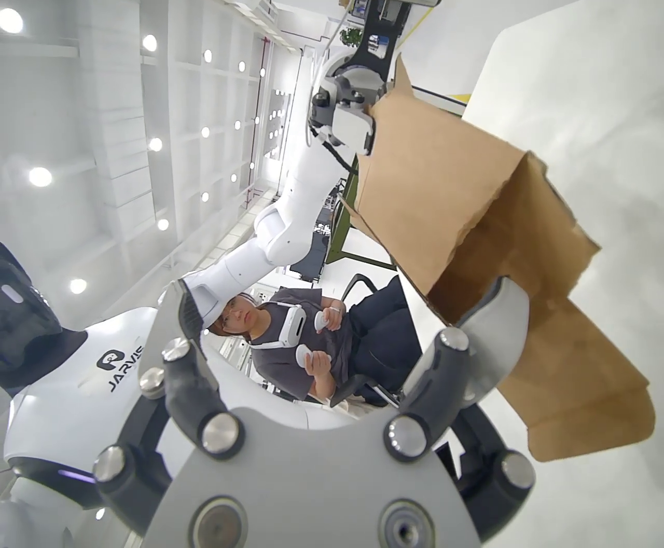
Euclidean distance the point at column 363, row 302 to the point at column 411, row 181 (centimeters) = 86
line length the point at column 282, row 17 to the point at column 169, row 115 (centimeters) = 361
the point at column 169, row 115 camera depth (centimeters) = 425
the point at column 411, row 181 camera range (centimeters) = 13
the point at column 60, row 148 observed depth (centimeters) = 299
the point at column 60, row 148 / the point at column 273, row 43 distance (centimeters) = 552
